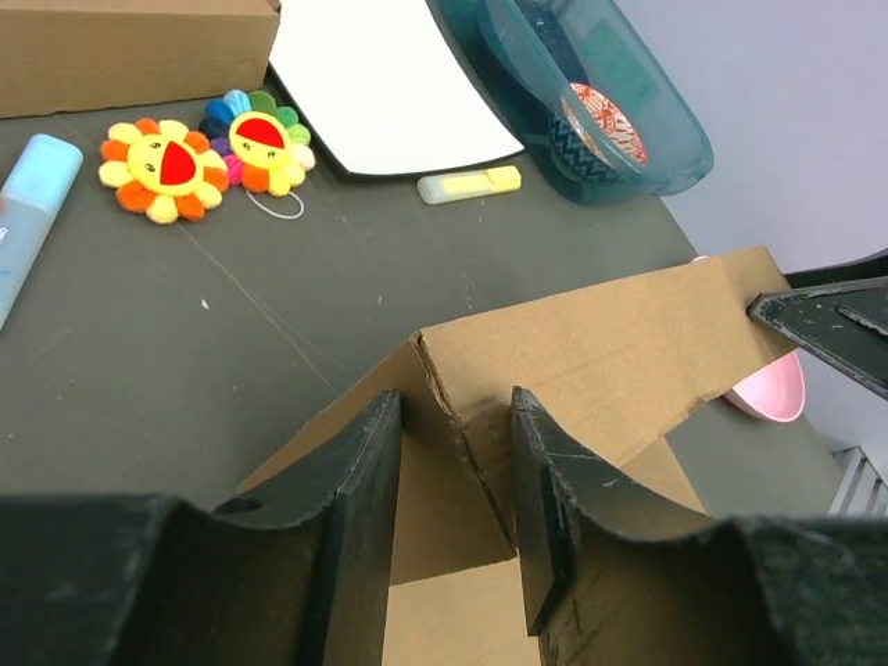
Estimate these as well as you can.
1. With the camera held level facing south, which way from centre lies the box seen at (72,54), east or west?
east
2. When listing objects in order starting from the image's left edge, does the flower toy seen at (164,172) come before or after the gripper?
before
